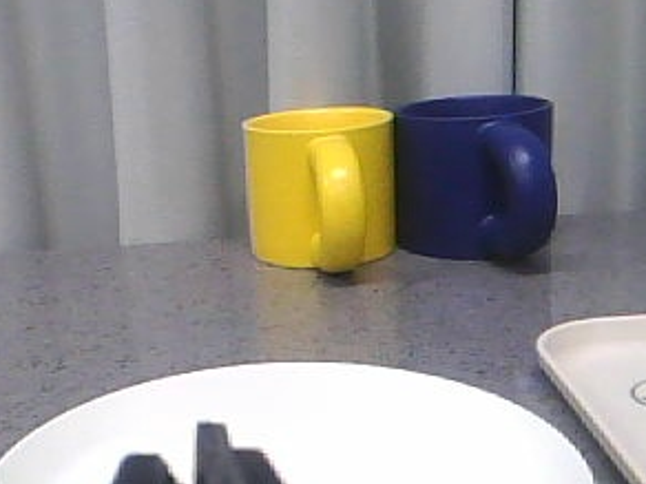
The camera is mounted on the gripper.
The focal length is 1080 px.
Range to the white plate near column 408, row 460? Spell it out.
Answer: Thirty-eight centimetres.
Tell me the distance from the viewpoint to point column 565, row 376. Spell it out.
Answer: Forty-two centimetres.
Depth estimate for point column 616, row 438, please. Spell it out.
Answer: Thirty-seven centimetres.
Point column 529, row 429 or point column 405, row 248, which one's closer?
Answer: Point column 529, row 429.
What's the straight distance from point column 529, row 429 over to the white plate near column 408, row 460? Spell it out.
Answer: Four centimetres.
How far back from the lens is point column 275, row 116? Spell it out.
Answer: Sixty-eight centimetres.
